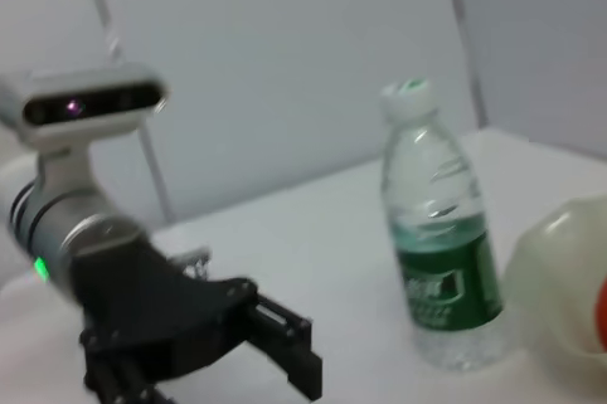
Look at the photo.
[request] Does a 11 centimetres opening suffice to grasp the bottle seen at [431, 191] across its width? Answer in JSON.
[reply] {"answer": true}
